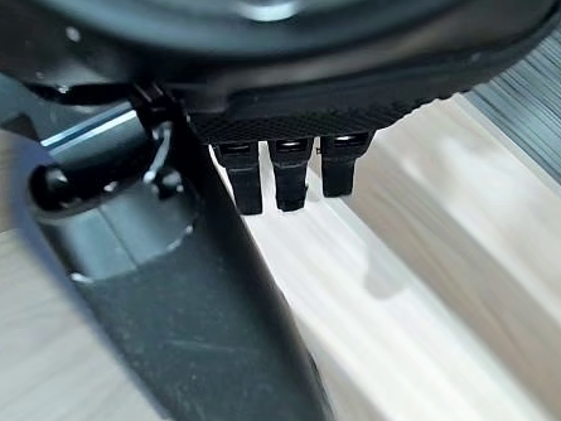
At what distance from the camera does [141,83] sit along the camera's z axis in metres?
0.05

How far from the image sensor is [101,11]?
0.04 metres

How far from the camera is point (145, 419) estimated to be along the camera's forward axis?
0.38 m

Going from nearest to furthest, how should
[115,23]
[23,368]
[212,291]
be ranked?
[115,23]
[212,291]
[23,368]

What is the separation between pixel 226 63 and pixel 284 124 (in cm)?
2.8

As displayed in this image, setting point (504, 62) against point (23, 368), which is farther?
point (23, 368)

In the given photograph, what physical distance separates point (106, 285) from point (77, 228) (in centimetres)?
1.0

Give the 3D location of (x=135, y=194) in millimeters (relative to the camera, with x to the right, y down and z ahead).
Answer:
(-21, -2, 55)

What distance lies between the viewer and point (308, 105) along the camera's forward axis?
0.198 feet

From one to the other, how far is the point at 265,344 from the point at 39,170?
0.05 meters

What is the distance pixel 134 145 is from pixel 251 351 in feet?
0.14

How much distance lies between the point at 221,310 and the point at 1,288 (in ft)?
1.43

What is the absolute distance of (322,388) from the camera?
109 mm

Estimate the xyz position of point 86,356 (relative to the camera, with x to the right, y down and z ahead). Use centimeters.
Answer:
(-21.1, 15.7, 38.9)

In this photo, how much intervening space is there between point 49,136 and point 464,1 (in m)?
0.06

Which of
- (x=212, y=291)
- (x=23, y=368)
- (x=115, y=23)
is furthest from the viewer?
(x=23, y=368)

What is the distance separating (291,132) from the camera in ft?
0.26

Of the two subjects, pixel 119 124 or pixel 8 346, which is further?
pixel 8 346

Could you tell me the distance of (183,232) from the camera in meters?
0.06

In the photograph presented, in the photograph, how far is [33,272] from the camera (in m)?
0.41

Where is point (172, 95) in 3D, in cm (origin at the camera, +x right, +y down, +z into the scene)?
(-1.6, -1.6, 5.5)

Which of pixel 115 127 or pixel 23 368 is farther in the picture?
pixel 23 368

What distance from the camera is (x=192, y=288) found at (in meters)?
0.06
